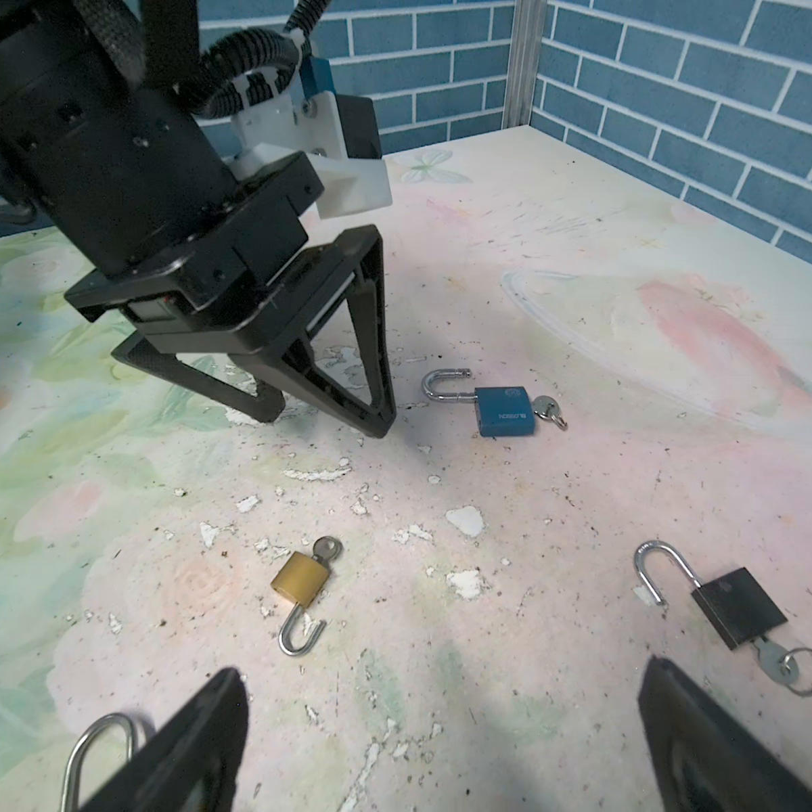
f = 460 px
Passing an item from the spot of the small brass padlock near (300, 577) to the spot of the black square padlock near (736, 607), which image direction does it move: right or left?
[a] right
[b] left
[a]
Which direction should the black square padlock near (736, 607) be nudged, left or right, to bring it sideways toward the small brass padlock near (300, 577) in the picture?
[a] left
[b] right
[a]
